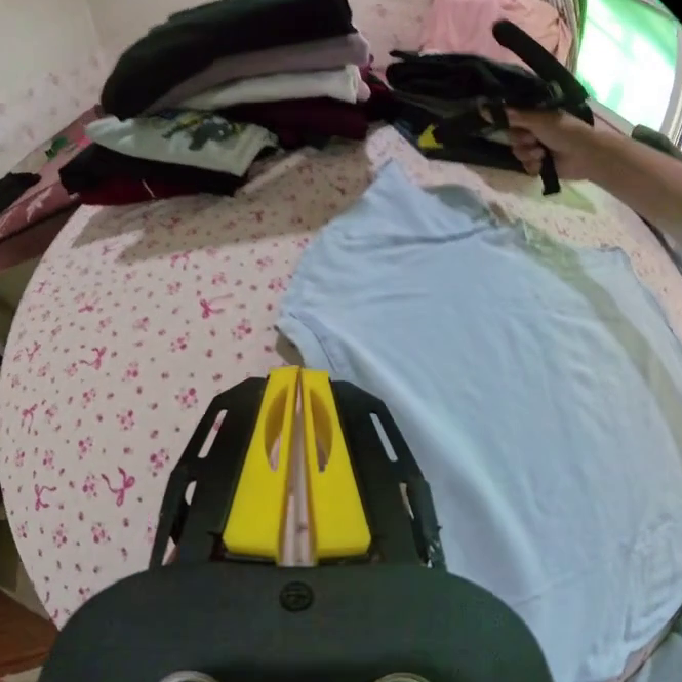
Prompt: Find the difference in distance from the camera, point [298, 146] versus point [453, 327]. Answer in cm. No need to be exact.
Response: 19 centimetres.

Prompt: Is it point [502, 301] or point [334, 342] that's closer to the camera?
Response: Point [334, 342].

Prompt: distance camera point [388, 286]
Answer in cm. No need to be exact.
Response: 27 centimetres.

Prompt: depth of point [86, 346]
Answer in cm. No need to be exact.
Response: 22 centimetres.

